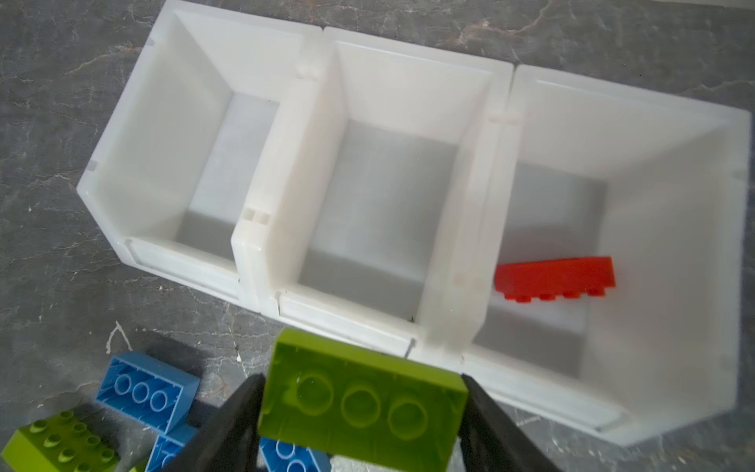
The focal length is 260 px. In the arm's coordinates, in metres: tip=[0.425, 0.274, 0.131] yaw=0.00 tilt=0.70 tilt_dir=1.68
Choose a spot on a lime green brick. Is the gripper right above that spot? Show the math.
Lime green brick: at (359, 388)
Going straight down, the gripper lands at: (358, 386)
Gap right in the image ≈ 0.002 m
Gap up in the image ≈ 0.003 m
Image right, in the arm's axes = (cos(yaw), sin(yaw)) = (cos(0.00), sin(0.00)) = (1.000, 0.000)
Image up, in the arm's axes = (-sin(yaw), cos(yaw)) = (0.000, 1.000)
Move = gap right · image right + gap up · image up = 0.002 · (1.000, 0.000) + 0.003 · (0.000, 1.000) = (0.002, 0.003) m
New position = tip + move = (0.425, 0.274) + (0.002, 0.003) = (0.427, 0.277) m
Distance to move = √(0.002² + 0.003²) = 0.004 m
Lined up (within 0.02 m)? 0.004 < 0.02, so yes
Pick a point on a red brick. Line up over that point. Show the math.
Red brick: at (555, 275)
Going straight down, the gripper lands at: (358, 386)
Gap right in the image ≈ 0.122 m
Gap up in the image ≈ 0.042 m
Image right, in the arm's axes = (cos(yaw), sin(yaw)) = (cos(0.00), sin(0.00)) = (1.000, 0.000)
Image up, in the arm's axes = (-sin(yaw), cos(yaw)) = (0.000, 1.000)
Move = gap right · image right + gap up · image up = 0.122 · (1.000, 0.000) + 0.042 · (0.000, 1.000) = (0.122, 0.042) m
New position = tip + move = (0.425, 0.274) + (0.122, 0.042) = (0.547, 0.316) m
Distance to move = √(0.122² + 0.042²) = 0.129 m
Lined up to begin with (within 0.02 m)? 0.129 ≥ 0.02, so no
